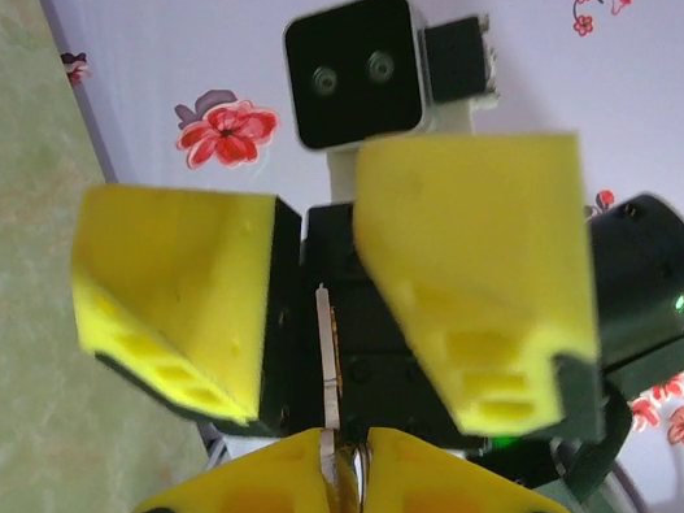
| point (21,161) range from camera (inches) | 17 |
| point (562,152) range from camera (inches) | 3 |
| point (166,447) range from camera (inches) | 21 |
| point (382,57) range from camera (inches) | 6 |
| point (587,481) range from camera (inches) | 8 |
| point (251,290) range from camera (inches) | 5 |
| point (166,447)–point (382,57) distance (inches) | 20 |
